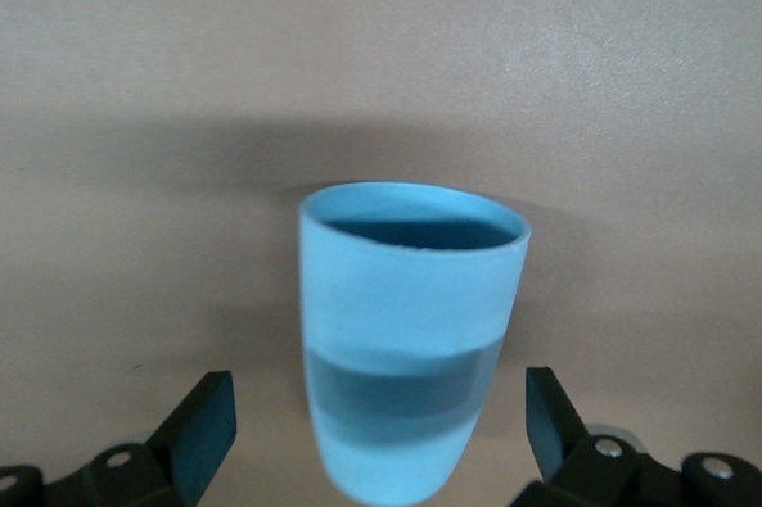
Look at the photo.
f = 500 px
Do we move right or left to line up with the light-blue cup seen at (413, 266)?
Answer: Right, as far as I can tell.
